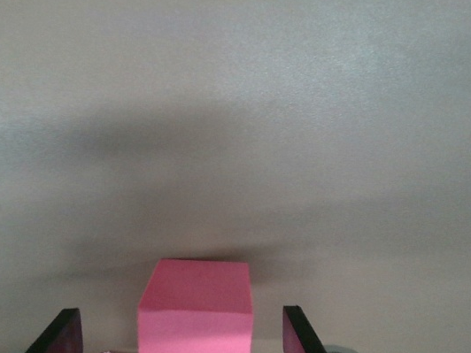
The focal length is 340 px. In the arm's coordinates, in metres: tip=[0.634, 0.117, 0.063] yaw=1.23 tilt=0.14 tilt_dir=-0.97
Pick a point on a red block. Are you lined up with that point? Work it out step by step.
Red block: pixel (194, 327)
Spot straight below the gripper: (187, 292)
Offset right in the image ~ 0.004 m
Offset up in the image ~ -0.012 m
Image right, in the arm's axes = (cos(yaw), sin(yaw)) = (cos(1.23), sin(1.23)) = (0.334, 0.942)
Image up, in the arm's axes = (-sin(yaw), cos(yaw)) = (-0.942, 0.334)
Move = offset right * image right + offset up * image up = 0.004 * (0.334, 0.942) + (-0.012) * (-0.942, 0.334) = (0.013, 0.000) m
Goal = tip + move = (0.634, 0.117) + (0.013, 0.000) = (0.647, 0.117) m
Distance to move = sqrt(0.013**2 + 0.000**2) = 0.013 m
Lined up (within 0.02 m)? 0.013 < 0.02, so yes
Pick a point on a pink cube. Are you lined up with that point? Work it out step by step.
Pink cube: pixel (196, 349)
Spot straight below the gripper: (187, 292)
Offset right in the image ~ 0.005 m
Offset up in the image ~ -0.025 m
Image right, in the arm's axes = (cos(yaw), sin(yaw)) = (cos(1.23), sin(1.23)) = (0.334, 0.942)
Image up, in the arm's axes = (-sin(yaw), cos(yaw)) = (-0.942, 0.334)
Move = offset right * image right + offset up * image up = 0.005 * (0.334, 0.942) + (-0.025) * (-0.942, 0.334) = (0.025, -0.004) m
Goal = tip + move = (0.634, 0.117) + (0.025, -0.004) = (0.659, 0.113) m
Distance to move = sqrt(0.025**2 + (-0.004)**2) = 0.025 m
Lined up (within 0.02 m)? 0.025 >= 0.02, so no
